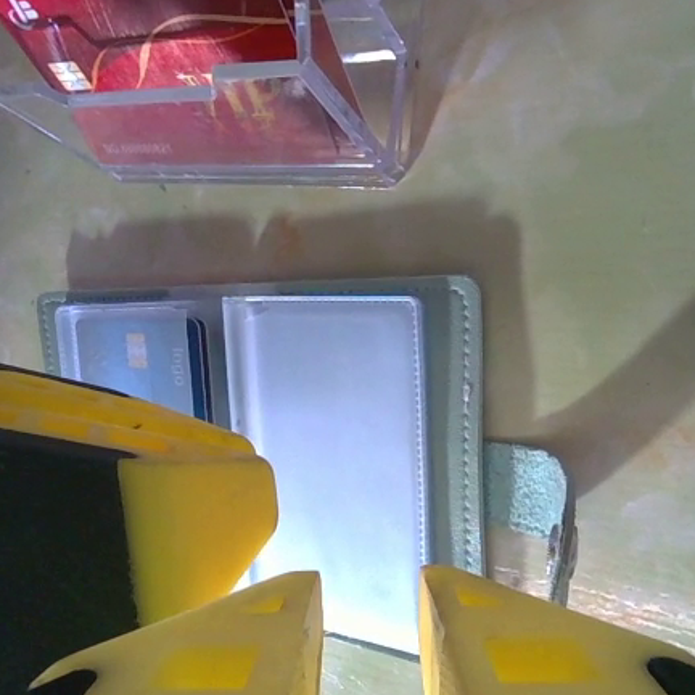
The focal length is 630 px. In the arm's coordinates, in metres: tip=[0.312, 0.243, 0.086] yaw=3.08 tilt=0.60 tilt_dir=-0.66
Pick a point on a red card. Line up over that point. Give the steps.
Red card: at (163, 65)
Where the gripper would land: (511, 469)
Error right in the picture: about -0.075 m
Error up in the picture: about 0.102 m
Picture right, in the arm's axes = (cos(yaw), sin(yaw)) = (cos(3.08), sin(3.08)) = (-0.998, 0.062)
Picture up, in the arm's axes = (-sin(yaw), cos(yaw)) = (-0.062, -0.998)
Move = error right * picture right + error up * picture up = -0.075 * (-0.998, 0.062) + 0.102 * (-0.062, -0.998) = (0.069, -0.106) m
Goal = tip + move = (0.312, 0.243) + (0.069, -0.106) = (0.381, 0.137) m
Length of the move = sqrt(0.069^2 + (-0.106)^2) = 0.126 m
Lined up before the move (within 0.02 m)? 0.126 >= 0.02, so no
